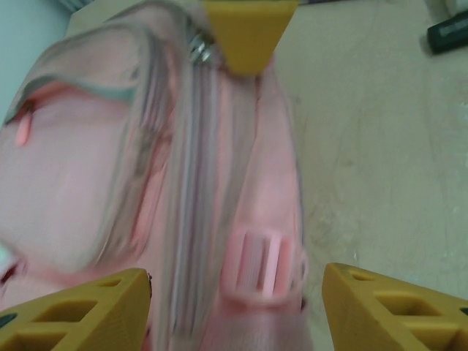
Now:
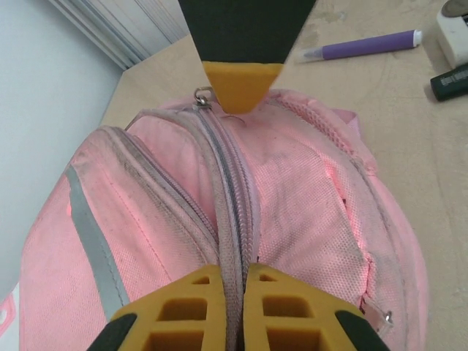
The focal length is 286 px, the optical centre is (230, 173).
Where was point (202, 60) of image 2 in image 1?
moved
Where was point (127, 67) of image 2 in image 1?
[77, 9]
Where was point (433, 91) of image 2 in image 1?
[428, 43]
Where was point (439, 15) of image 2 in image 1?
out of view
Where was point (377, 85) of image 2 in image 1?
[368, 34]
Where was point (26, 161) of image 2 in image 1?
out of view
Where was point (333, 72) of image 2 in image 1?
[319, 18]
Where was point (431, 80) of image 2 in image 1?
[428, 29]
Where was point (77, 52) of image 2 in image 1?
out of view
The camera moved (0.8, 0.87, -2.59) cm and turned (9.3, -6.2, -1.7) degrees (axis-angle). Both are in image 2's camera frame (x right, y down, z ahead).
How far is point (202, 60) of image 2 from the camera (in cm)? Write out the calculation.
Match in image 1: it moved, so can't triangulate
Depth by eye ≈ 12.0 cm
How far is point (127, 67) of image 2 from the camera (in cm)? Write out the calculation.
Match in image 1: (77, 9)
Lens distortion: small
Corrected for the turn = (77, 9) rotated by (-9.3, 6.2, 1.7) degrees = (128, 68)
Disparity in x = 128 − 127 = 1 px, too small to triangulate
Depth by eye ≈ 75.9 cm
